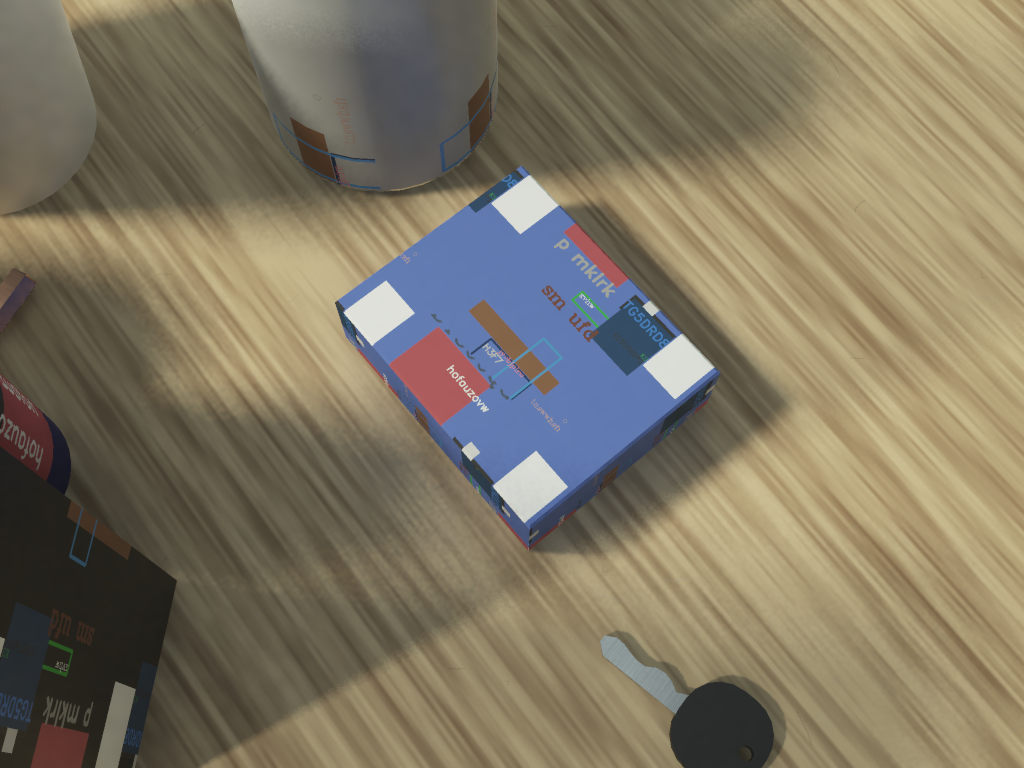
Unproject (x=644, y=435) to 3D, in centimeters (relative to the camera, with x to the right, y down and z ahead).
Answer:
(3.6, 1.4, 32.8)

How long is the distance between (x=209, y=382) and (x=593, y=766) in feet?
0.514

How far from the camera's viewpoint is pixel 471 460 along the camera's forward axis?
325 millimetres

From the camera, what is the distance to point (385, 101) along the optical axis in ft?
1.093

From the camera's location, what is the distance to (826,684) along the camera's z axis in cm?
33.1

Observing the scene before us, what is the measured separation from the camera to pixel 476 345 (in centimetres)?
33.6

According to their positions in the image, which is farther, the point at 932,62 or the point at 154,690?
the point at 932,62

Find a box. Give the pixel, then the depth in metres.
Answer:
[526,354], 0.335 metres

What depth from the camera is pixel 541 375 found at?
33.3 cm

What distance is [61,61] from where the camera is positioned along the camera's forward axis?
34.8 centimetres

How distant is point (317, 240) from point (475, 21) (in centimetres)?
8.9

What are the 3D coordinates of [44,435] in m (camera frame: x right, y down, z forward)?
(-0.129, 0.014, 0.333)

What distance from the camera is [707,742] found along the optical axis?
32.2 cm

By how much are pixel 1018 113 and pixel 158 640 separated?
31.2cm

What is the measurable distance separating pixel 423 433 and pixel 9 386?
4.46 inches

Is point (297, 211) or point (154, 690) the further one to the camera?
point (297, 211)

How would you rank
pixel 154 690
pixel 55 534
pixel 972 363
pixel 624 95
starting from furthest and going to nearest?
1. pixel 624 95
2. pixel 972 363
3. pixel 154 690
4. pixel 55 534

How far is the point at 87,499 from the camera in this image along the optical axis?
1.144ft
